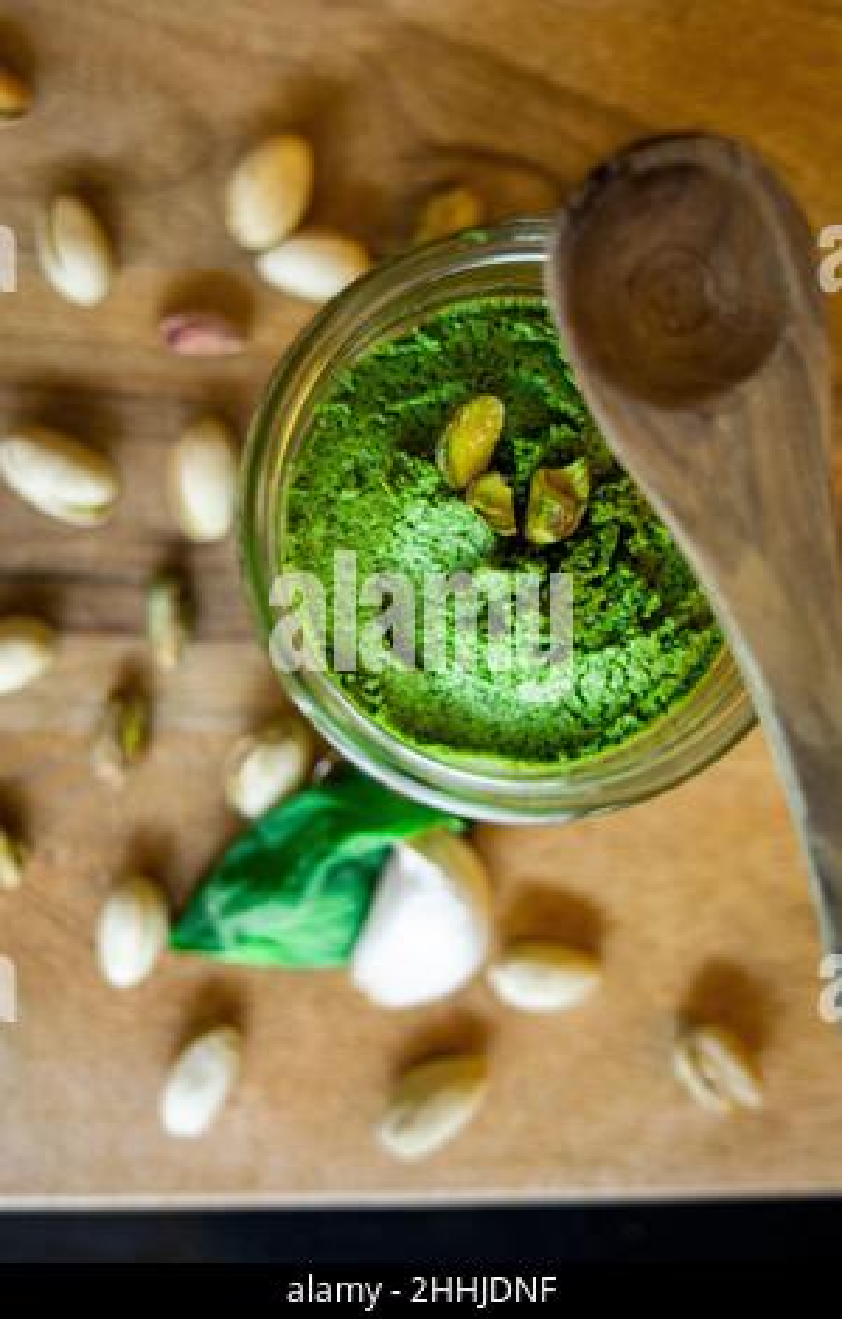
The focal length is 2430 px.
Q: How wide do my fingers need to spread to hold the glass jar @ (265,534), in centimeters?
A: about 8 centimeters
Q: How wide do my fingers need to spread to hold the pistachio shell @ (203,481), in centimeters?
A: about 1 centimeter
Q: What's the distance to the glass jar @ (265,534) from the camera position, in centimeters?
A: about 35 centimeters
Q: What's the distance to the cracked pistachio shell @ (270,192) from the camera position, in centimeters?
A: about 38 centimeters
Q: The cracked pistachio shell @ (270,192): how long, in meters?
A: about 0.02 meters
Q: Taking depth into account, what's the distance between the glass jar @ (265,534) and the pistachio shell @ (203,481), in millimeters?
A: about 30 millimeters
